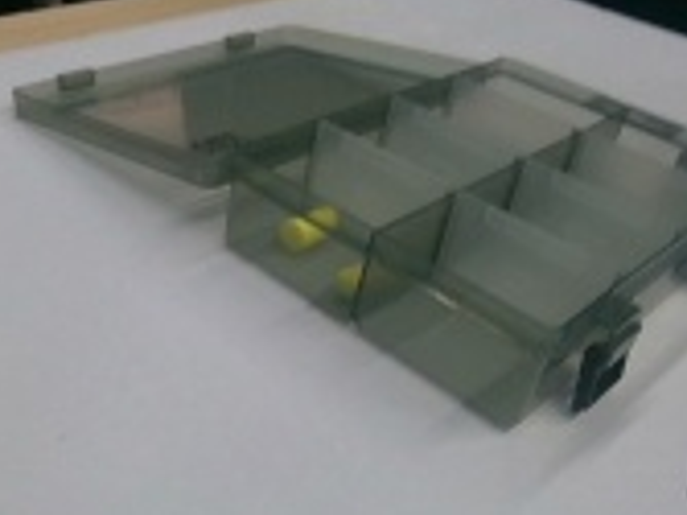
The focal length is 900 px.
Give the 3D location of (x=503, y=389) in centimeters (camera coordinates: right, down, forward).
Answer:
(4.7, 4.0, 28.3)

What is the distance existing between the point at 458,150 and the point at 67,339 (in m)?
0.18

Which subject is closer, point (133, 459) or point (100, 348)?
point (133, 459)

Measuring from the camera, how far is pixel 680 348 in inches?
13.89

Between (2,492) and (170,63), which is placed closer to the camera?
(2,492)

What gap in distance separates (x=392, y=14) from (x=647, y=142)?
9.58 inches

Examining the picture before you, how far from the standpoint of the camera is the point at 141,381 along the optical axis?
0.27 m

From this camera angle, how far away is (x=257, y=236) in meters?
0.33

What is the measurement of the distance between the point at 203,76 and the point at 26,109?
0.11 meters

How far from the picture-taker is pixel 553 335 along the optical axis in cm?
26.8

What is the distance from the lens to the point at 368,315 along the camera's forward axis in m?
0.31

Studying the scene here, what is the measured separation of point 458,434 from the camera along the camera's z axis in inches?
11.26

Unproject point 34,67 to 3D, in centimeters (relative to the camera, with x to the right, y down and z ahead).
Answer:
(-16.2, -10.0, 45.0)

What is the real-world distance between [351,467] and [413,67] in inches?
11.16

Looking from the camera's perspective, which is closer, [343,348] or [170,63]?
[343,348]

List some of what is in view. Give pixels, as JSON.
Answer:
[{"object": "smoky clear compartment box", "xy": [429, 220]}]

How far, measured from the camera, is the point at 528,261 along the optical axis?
1.035ft

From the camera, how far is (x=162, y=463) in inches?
9.76
